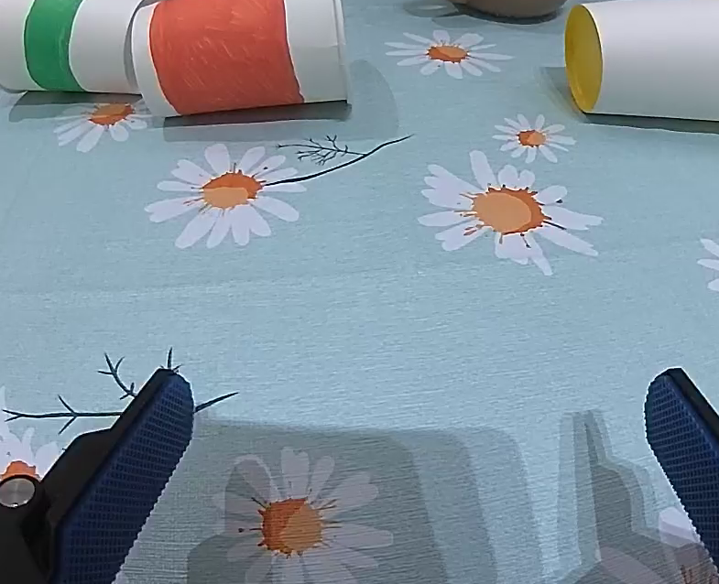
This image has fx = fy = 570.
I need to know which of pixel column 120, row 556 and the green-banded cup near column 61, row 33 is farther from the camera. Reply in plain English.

Of pixel column 120, row 556 and the green-banded cup near column 61, row 33, the more remote from the camera is the green-banded cup near column 61, row 33.

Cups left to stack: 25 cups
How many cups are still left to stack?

25 cups

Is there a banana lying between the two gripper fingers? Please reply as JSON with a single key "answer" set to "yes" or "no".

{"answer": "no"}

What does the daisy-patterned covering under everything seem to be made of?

It seems to be made of woven fabric.

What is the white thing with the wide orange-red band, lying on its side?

A paper cup

